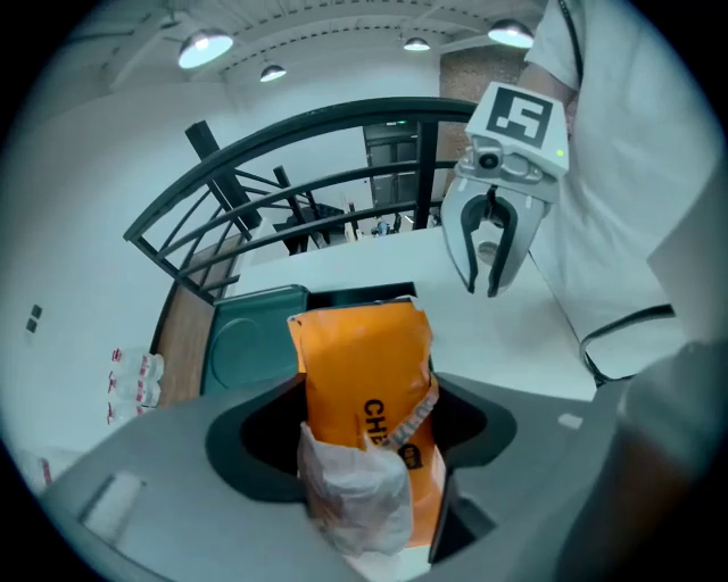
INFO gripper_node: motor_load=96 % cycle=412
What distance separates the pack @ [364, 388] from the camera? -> 8.1 centimeters
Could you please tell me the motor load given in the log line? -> 96 %
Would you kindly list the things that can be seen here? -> An orange package, two grippers, a dark green tray, a white table, plastic bottles, a dark railing, ceiling lamps and part of a person.
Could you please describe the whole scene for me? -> A gripper holds an orange package with dark lettering and a whitish part at its lower end, above a white table with a dark green tray on it. Another gripper with a black-and-white square marker is at the upper right, next to a person in white clothing. Behind them are a dark railing, white walls and hanging ceiling lamps.
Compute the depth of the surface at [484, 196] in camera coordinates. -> 13.5 centimeters
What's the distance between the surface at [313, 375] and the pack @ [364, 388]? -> 2.7 centimeters
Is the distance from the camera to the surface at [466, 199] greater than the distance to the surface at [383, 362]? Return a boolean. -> True
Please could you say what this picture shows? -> It shows a wide-angle view from a gripper holding an orange package over a table in a bright indoor space.
